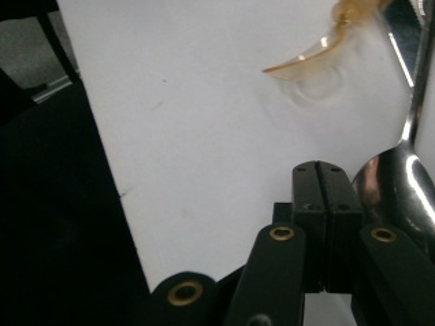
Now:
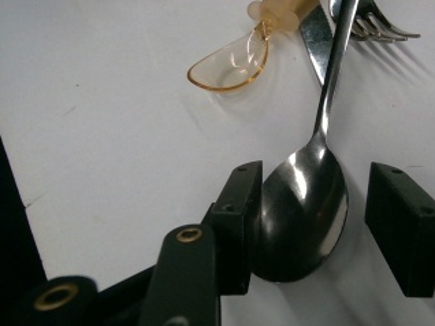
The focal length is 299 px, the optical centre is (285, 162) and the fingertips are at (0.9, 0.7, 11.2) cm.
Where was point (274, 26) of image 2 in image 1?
[354, 19]
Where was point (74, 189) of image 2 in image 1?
[163, 182]
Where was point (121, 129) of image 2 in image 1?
[205, 125]
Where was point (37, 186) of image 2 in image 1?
[130, 177]
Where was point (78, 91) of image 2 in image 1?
[165, 86]
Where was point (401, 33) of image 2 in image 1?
out of view
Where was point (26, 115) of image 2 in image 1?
[119, 109]
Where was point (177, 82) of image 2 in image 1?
[259, 80]
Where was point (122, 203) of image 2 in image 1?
[208, 199]
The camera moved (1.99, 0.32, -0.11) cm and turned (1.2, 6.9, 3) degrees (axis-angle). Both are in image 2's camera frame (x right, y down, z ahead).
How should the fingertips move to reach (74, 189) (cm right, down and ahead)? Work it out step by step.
In image 1: (163, 182)
Lens distortion: small
Corrected for the turn = (163, 182) rotated by (-1.2, -6.9, -3) degrees = (120, 197)
Parallax in x = 120 - 74 = 46 px
Pixels from centre = 120 - 285 = -165 px
Depth = (focal length * move right - pixels from centre * move ahead) / parallax = (299 * 1.99 - (-165) * (-0.11)) / 46 = (595.01 - 18.15) / 46 = 576.86 / 46 = 12.5 cm
Right of the camera = (x - centre x) * depth / focal length = (74 - 285) * 12.5 / 299 = -8.8 cm
Down from the camera = (y - centre y) * depth / focal length = (189 - 162) * 12.5 / 299 = 1.1 cm
Offset = (right, down, depth) - fingertips = (-8.8, 1.1, 12.5) - (0.9, 0.7, 11.2) = (-9.7, 0.4, 1.3) cm
Would closing now pinch that exact spot? no
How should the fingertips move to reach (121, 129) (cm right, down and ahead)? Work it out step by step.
In image 1: (205, 125)
Lens distortion: small
Corrected for the turn = (205, 125) rotated by (-1.2, -6.9, -3) degrees = (163, 135)
Parallax in x = 163 - 121 = 42 px
Pixels from centre = 163 - 285 = -122 px
Depth = (focal length * move right - pixels from centre * move ahead) / parallax = (299 * 1.99 - (-122) * (-0.11)) / 42 = (595.01 - 13.42) / 42 = 581.59 / 42 = 13.8 cm
Right of the camera = (x - centre x) * depth / focal length = (121 - 285) * 13.8 / 299 = -7.6 cm
Down from the camera = (y - centre y) * depth / focal length = (129 - 162) * 13.8 / 299 = -1.5 cm
Offset = (right, down, depth) - fingertips = (-7.6, -1.5, 13.8) - (0.9, 0.7, 11.2) = (-8.5, -2.2, 2.6) cm
Would closing now pinch that exact spot? no
